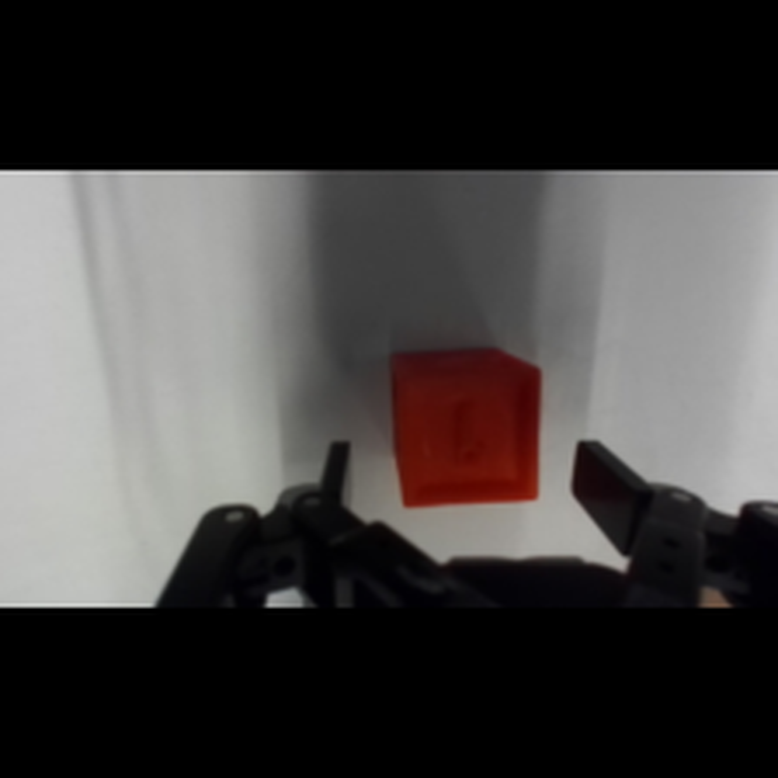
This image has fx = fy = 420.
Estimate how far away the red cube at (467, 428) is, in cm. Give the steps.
Real span ≈ 5.6 cm
Opposite edges: (397, 428), (536, 428)
Span in the image = 536 − 397 = 139 px
Distance = focal length × real span / span in the image = 420 × 5.6 / 139 = 16.9 cm
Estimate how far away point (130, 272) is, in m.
0.192
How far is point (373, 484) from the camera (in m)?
0.221
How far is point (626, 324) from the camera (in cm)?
20.9
